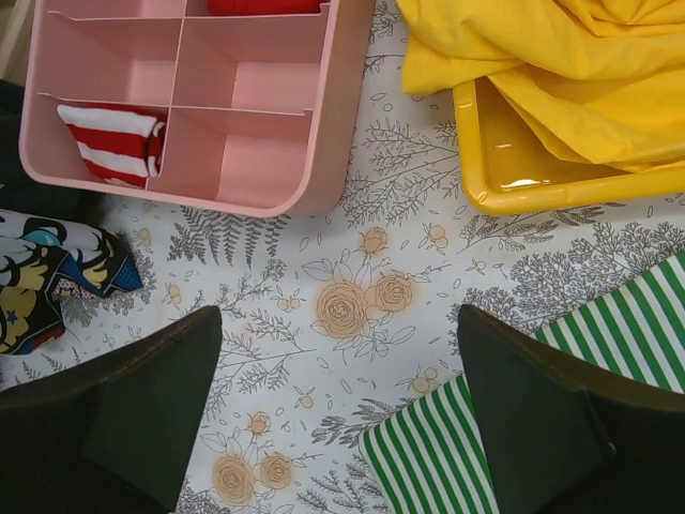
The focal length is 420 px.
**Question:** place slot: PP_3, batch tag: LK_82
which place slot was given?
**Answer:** PP_3

**Question:** From where the camera sits, does pixel <61, 49> lie nearer than the yellow tray at <503, 161>? Answer yes or no.
**Answer:** No.

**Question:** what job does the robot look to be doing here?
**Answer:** sorting or putting away cloth items

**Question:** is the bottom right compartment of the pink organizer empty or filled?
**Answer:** It's empty.

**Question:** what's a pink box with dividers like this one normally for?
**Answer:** keeping small items sorted

